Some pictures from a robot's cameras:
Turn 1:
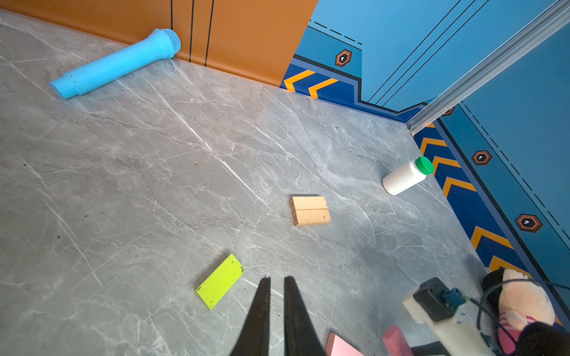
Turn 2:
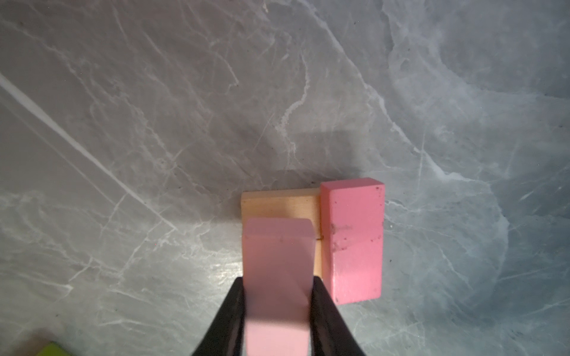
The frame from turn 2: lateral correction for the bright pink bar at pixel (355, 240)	right
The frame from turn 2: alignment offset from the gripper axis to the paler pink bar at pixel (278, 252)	right: 1 mm and up: 26 mm
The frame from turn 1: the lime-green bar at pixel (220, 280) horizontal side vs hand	left
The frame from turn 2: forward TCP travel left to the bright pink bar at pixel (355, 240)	15 mm
